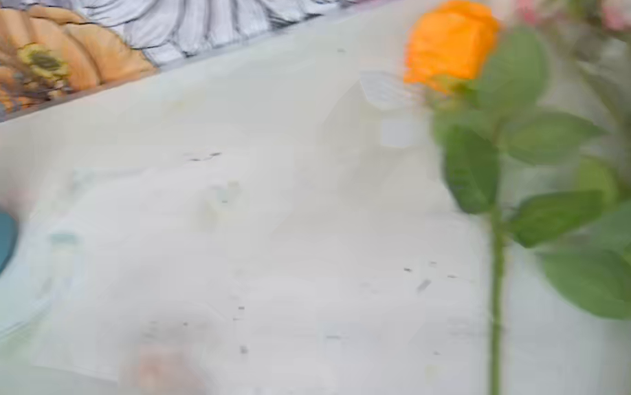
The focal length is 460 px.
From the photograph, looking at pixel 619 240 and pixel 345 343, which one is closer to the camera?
pixel 619 240

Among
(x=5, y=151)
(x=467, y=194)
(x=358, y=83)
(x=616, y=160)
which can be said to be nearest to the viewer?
(x=616, y=160)

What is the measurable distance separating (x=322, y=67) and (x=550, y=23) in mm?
174

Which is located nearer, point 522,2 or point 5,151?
point 522,2

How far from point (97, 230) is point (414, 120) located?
311mm

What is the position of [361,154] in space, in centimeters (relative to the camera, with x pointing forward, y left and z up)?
(39.2, -3.2, 3.2)

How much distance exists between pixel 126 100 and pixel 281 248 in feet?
0.92

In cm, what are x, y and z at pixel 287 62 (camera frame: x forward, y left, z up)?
(46.0, 3.2, 12.3)

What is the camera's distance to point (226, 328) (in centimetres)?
35.3

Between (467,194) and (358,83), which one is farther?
(358,83)

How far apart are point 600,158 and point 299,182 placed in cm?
19.6

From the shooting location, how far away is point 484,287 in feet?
1.06

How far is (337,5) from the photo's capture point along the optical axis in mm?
500

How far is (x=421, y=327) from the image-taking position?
1.052ft

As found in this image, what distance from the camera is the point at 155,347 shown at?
36.1 cm

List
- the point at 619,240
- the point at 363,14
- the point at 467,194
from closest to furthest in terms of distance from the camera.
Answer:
the point at 619,240, the point at 467,194, the point at 363,14

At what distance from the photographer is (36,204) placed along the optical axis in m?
0.48

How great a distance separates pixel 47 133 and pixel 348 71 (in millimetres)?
380

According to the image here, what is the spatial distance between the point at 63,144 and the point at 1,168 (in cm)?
10.3

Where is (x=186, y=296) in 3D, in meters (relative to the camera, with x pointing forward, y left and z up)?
(0.374, 0.110, -0.079)

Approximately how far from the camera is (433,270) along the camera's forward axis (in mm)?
335

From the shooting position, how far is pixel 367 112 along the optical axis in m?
0.41

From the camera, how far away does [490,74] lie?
359 millimetres
